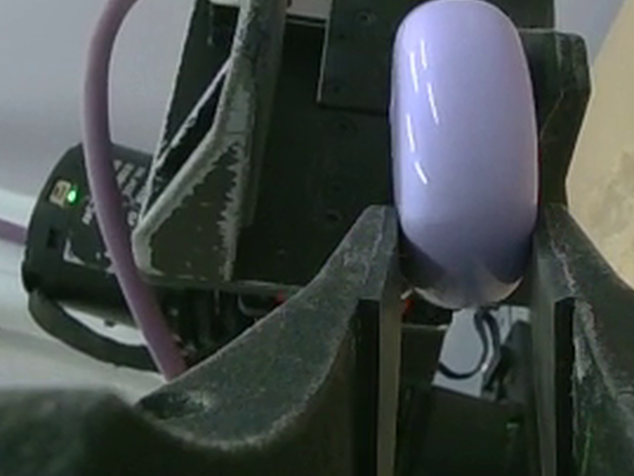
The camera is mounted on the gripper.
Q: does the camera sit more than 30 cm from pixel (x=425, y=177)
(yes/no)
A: no
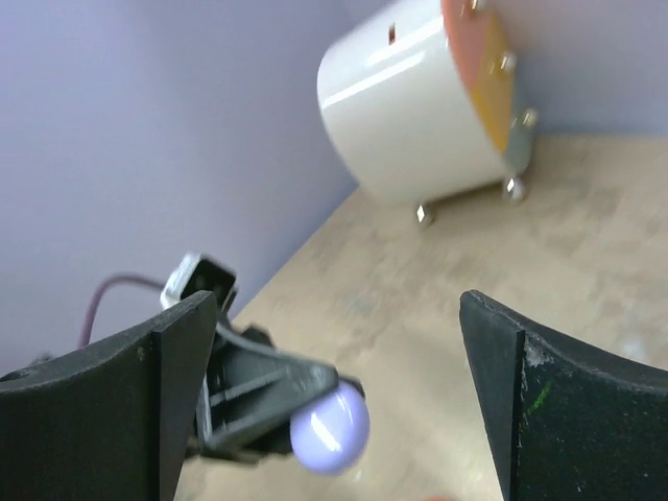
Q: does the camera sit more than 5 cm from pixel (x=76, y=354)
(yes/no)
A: yes
